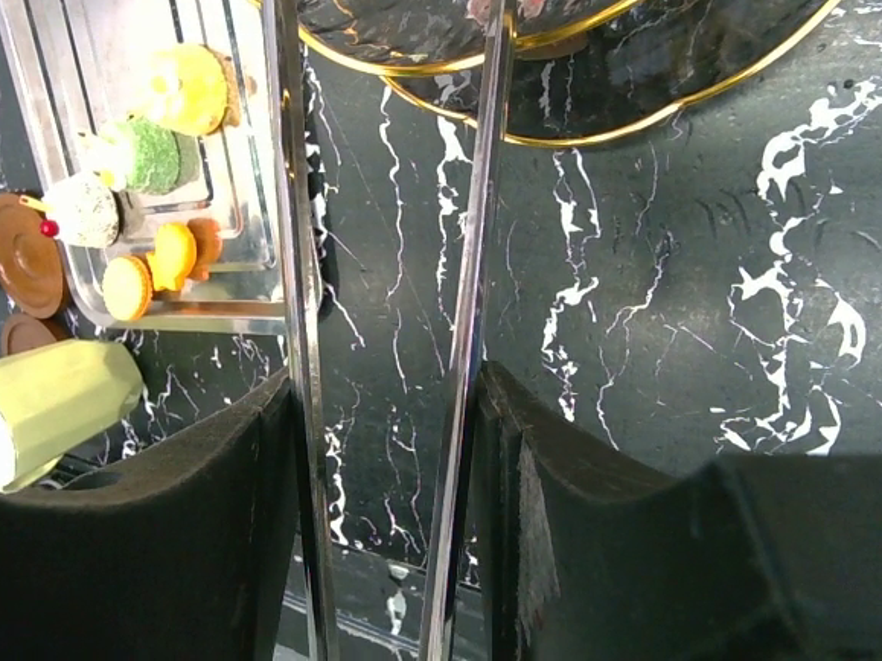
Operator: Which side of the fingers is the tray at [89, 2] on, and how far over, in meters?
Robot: 0.214 m to the left
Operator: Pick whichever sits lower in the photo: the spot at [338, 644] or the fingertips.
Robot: the spot at [338, 644]
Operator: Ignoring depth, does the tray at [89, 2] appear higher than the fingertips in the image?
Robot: yes
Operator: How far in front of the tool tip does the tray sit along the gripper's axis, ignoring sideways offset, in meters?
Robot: 0.336 m
